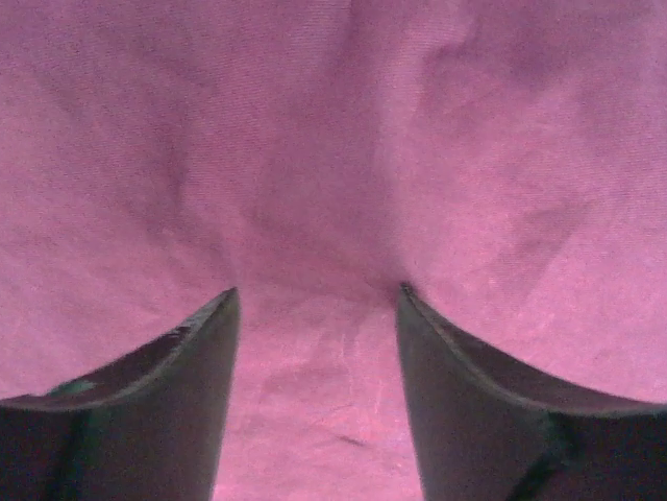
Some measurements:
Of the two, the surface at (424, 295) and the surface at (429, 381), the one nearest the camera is the surface at (429, 381).
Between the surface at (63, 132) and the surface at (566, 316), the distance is 17.3 centimeters.
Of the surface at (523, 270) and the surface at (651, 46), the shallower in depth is the surface at (651, 46).
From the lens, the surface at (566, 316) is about 15.0 centimeters away.
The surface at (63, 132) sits 13.8 centimeters from the camera.
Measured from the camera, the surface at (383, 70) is 12.3 centimeters away.
